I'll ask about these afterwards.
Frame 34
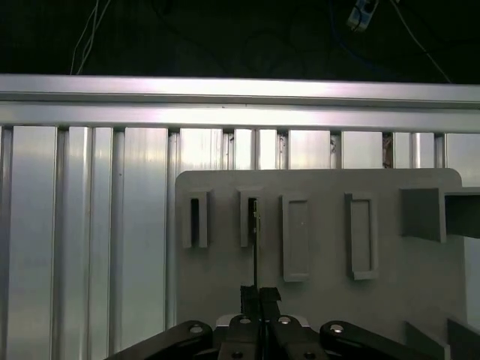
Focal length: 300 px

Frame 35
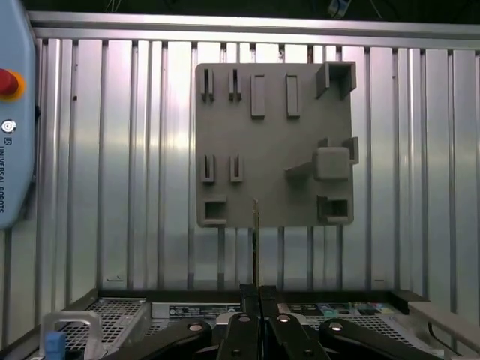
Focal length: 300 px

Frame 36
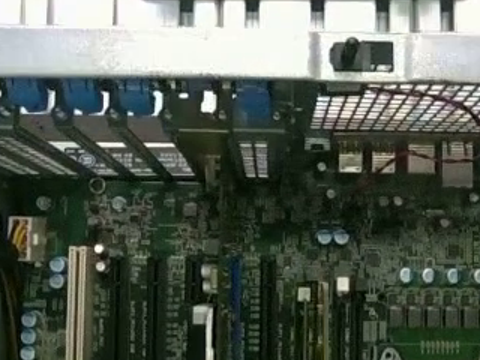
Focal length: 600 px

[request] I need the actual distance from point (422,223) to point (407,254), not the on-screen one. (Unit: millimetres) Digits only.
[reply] 19
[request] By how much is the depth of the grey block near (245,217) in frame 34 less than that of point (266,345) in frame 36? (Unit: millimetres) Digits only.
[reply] 118
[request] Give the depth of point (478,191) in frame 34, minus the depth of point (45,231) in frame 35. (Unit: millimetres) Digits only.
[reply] -210
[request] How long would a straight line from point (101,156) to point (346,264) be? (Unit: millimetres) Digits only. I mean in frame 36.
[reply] 141
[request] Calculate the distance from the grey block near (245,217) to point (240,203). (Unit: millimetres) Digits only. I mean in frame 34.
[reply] 16
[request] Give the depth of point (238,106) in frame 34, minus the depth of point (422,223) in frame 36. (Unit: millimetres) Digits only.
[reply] -107
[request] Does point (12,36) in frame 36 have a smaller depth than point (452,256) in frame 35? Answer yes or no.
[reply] yes
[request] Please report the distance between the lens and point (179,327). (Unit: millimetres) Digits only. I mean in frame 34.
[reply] 105
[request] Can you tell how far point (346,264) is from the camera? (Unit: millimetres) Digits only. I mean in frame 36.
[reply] 325
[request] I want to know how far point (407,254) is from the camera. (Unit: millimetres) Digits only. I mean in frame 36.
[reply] 325
